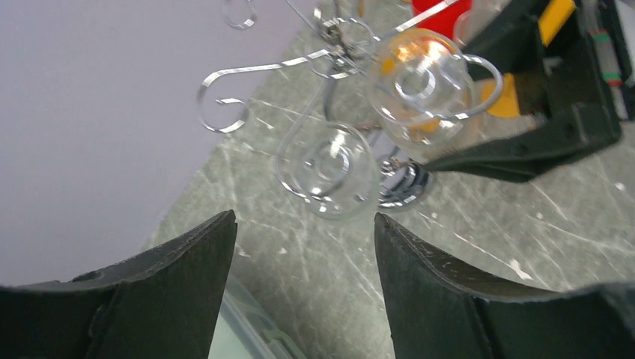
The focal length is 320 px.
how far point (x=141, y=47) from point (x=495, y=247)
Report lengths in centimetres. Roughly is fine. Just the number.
61
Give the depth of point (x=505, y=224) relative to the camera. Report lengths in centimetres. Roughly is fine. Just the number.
47
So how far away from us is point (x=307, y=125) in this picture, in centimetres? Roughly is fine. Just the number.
63
